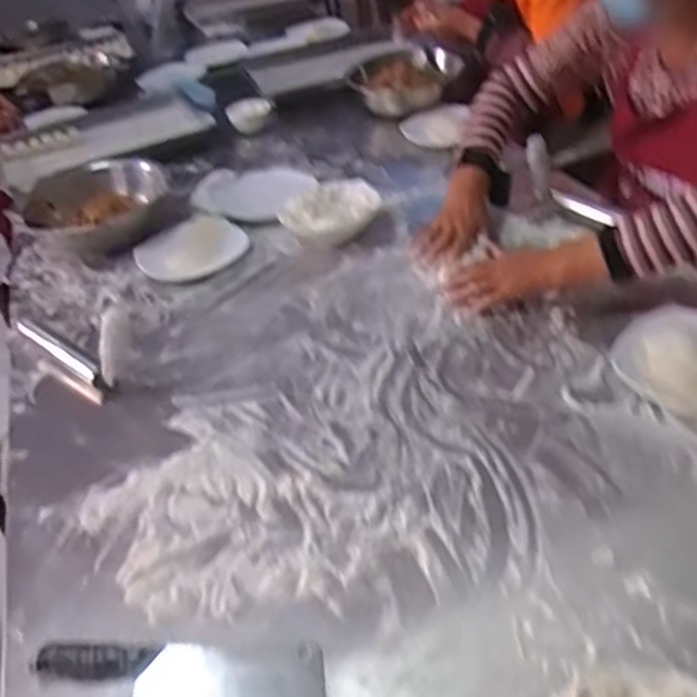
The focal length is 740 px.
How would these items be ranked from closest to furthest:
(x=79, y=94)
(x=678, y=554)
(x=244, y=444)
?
(x=678, y=554) < (x=244, y=444) < (x=79, y=94)

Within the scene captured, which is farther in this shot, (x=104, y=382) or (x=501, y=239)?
(x=501, y=239)

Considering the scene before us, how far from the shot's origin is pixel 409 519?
781 mm

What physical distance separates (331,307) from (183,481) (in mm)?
364

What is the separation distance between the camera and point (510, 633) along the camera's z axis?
0.670m

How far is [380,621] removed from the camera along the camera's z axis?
69.8cm

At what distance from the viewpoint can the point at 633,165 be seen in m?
1.193

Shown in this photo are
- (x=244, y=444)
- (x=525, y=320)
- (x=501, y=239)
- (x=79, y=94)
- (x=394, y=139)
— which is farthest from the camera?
(x=79, y=94)

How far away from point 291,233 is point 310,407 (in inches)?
16.53

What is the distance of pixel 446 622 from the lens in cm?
68.8

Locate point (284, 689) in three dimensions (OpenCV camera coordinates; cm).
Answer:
(-5.7, 30.3, 65.7)

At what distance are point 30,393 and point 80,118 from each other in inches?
40.89

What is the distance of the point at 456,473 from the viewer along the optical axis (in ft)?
2.698

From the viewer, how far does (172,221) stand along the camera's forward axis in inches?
53.44

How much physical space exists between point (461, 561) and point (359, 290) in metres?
0.494

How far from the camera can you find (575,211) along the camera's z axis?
120.7 cm

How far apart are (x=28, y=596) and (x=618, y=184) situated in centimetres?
109.3

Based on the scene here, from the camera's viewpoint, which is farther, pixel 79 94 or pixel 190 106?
pixel 79 94

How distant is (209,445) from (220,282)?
36.8 centimetres

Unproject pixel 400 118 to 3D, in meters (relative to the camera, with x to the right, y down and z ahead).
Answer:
(0.113, -0.500, 1.610)

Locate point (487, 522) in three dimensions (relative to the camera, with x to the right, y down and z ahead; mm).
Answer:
(145, 181, 771)

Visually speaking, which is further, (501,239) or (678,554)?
(501,239)

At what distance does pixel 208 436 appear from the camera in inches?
36.02
